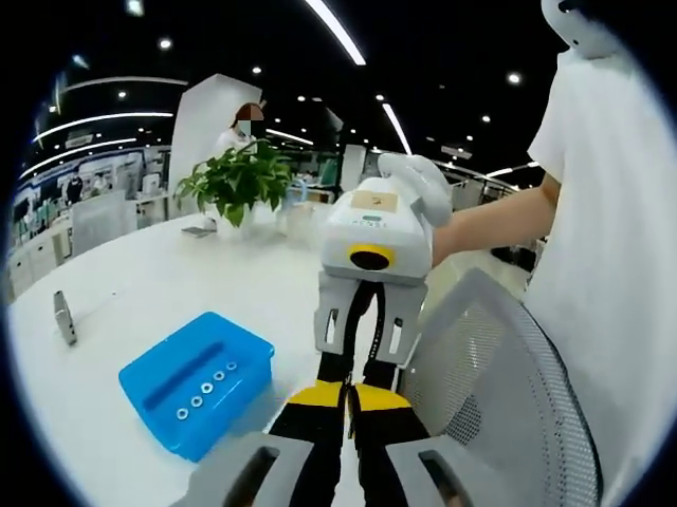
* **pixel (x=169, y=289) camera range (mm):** 361
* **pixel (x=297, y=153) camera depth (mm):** 4253
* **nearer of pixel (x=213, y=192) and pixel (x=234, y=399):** pixel (x=234, y=399)
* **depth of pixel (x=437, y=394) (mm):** 234
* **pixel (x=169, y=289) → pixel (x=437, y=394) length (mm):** 523
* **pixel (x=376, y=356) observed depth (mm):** 150
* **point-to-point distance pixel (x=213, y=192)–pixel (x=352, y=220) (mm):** 632
